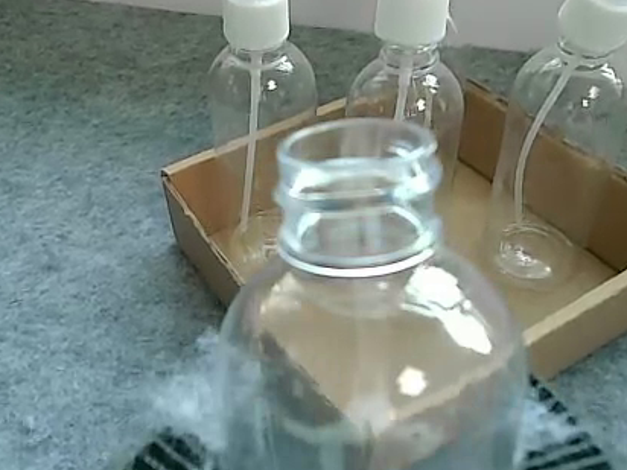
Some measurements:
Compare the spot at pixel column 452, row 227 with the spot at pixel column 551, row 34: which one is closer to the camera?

spot at pixel column 452, row 227

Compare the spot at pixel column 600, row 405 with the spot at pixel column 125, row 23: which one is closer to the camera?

spot at pixel column 600, row 405

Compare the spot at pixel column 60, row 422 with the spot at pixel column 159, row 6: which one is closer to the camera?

spot at pixel column 60, row 422

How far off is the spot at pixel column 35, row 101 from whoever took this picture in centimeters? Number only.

41

